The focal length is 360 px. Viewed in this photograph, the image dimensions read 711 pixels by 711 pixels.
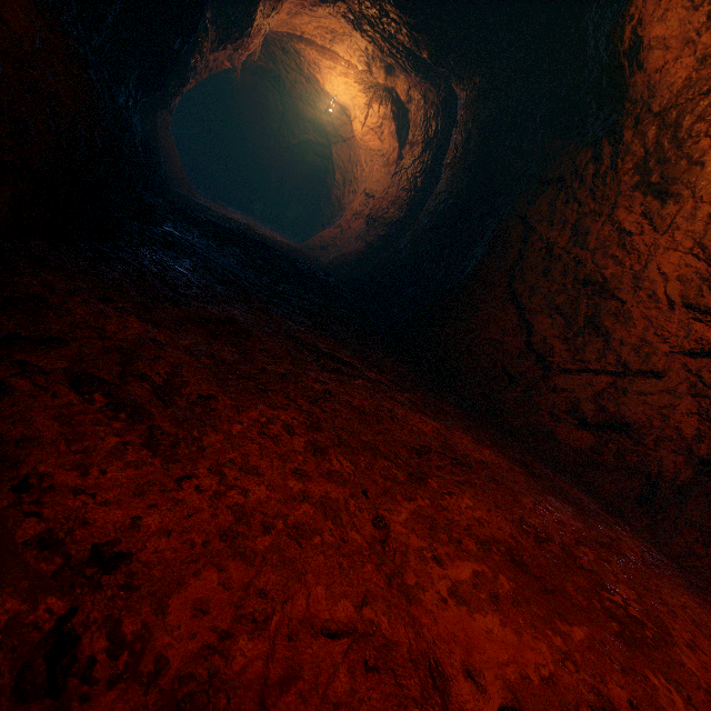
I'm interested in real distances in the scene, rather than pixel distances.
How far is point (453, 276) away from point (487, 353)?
2.20m

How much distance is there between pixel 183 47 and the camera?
16.2 feet

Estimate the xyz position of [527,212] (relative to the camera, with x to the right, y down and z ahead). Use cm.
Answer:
(234, -195, 486)

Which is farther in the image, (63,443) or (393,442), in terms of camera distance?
(393,442)

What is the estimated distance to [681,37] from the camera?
3.26m

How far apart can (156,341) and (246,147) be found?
1502 centimetres

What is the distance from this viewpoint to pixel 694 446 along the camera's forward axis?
3115 millimetres

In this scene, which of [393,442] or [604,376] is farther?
[604,376]

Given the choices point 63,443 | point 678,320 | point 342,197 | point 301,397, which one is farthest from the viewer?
point 342,197

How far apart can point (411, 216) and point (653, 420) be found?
259 inches

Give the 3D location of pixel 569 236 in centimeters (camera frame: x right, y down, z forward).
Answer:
(262, -147, 436)

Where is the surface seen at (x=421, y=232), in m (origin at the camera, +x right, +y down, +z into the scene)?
(1.32, -2.46, 7.12)

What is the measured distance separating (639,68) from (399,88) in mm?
6606

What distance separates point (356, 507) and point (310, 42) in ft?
39.3

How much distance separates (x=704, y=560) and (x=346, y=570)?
294 cm

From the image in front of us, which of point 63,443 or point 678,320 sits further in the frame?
point 678,320

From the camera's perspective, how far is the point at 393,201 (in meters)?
8.77

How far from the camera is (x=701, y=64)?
324 cm

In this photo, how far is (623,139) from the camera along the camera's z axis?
12.4 feet

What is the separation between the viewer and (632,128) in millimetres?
3697

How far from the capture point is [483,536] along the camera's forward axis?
1.60 m

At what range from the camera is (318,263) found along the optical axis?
848cm

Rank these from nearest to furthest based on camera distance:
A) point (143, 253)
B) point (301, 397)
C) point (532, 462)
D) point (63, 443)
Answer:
1. point (63, 443)
2. point (301, 397)
3. point (143, 253)
4. point (532, 462)
